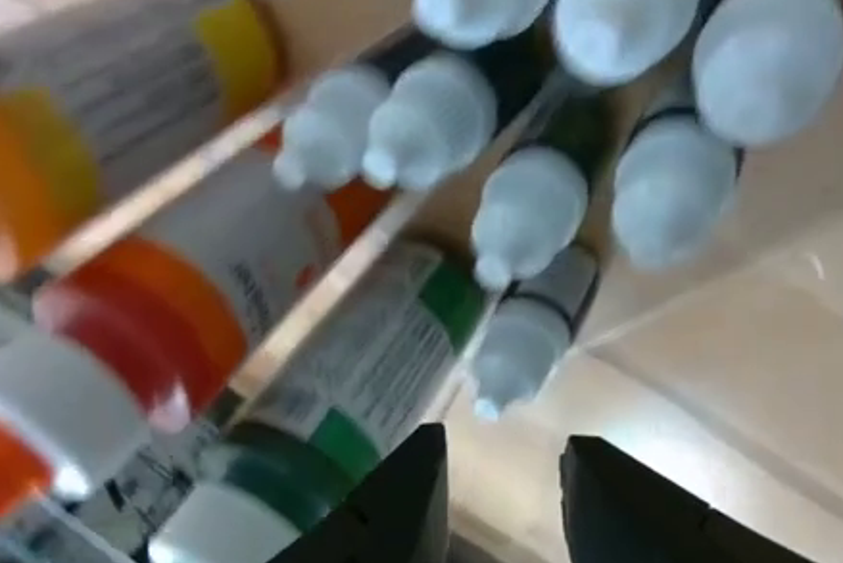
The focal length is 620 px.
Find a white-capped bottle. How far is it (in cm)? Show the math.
Pixel: (540, 312)
Opposite edges: (497, 309), (563, 353)
Size in the image = sqrt((563 - 497)^2 + (353 - 309)^2) = 79 px
True size: about 1.6 cm
Depth = focal length * true size / size in the image = 620 * 1.6 / 79 = 12.6 cm
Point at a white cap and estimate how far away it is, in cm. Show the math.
Pixel: (770, 43)
Opposite edges: (694, 70), (842, 70)
Size in the image = 842 - 694 = 148 px
True size: about 1.8 cm
Depth = focal length * true size / size in the image = 620 * 1.8 / 148 = 7.5 cm
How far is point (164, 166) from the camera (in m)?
0.122
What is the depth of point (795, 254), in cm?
13.0
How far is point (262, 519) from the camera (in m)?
0.110
